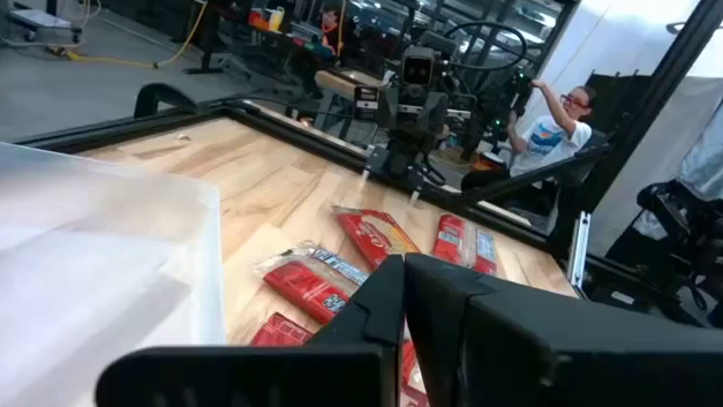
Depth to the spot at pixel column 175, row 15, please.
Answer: Maybe 344.1cm.
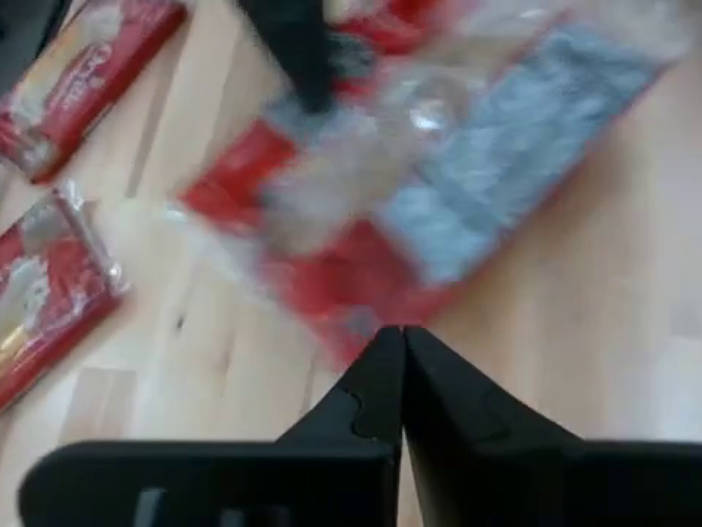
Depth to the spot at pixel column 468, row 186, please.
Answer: Maybe 14.7cm.
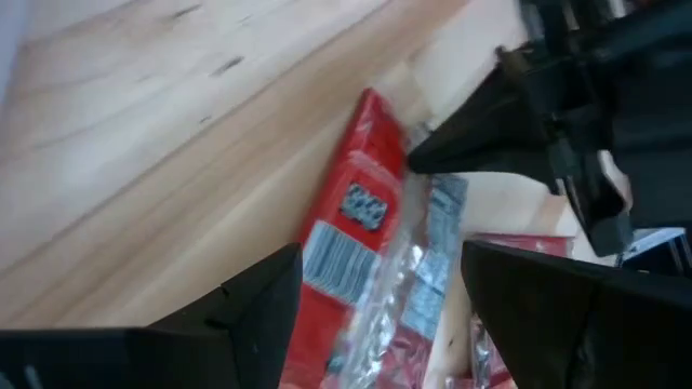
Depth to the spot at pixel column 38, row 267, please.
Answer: Maybe 10.8cm.
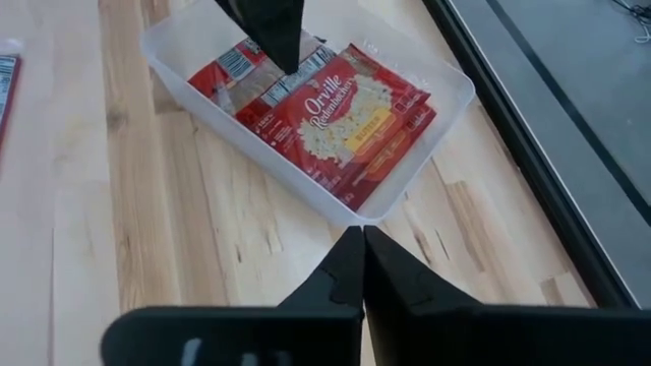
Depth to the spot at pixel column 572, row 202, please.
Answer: Maybe 34.1cm.
